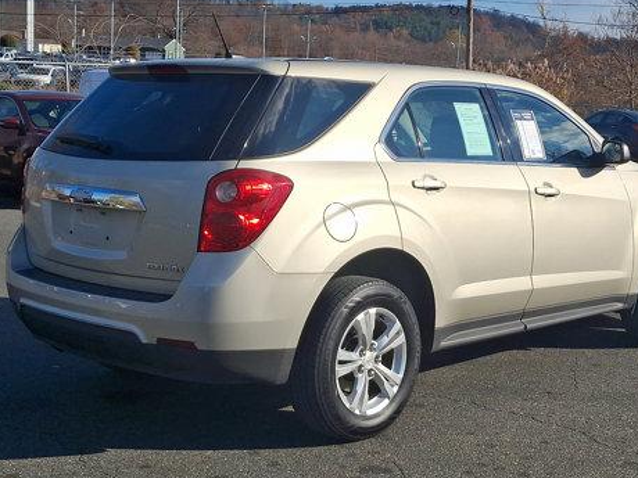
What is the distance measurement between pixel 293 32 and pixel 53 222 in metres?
35.3

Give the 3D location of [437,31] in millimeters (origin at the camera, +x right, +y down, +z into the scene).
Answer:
(6342, -11128, 54891)

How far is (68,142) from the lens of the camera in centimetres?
508

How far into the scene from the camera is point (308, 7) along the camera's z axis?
187 ft

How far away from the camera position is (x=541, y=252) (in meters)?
5.75

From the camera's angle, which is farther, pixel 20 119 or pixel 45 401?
pixel 20 119

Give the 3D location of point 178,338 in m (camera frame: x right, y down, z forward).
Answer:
(-0.60, 0.42, 4.36)

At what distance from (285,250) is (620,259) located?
2.79 m

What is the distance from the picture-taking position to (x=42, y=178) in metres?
5.07

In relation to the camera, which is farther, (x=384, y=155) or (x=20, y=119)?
(x=20, y=119)

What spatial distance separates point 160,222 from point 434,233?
1398 mm

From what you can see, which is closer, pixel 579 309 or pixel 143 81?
pixel 143 81

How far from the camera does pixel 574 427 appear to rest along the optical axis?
16.8 ft

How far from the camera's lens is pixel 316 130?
474 cm

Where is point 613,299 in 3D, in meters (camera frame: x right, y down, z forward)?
(1.84, 0.38, 6.40)

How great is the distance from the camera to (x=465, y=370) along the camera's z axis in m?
6.15

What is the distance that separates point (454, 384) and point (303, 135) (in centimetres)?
193

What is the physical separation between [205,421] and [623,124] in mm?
23370

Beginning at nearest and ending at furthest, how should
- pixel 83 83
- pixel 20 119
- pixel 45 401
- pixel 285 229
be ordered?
pixel 285 229 < pixel 45 401 < pixel 20 119 < pixel 83 83

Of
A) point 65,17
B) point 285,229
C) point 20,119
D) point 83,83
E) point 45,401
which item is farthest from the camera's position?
point 65,17

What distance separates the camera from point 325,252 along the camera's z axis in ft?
14.9

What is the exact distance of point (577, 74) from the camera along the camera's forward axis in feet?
160

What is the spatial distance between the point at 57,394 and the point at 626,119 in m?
23.4
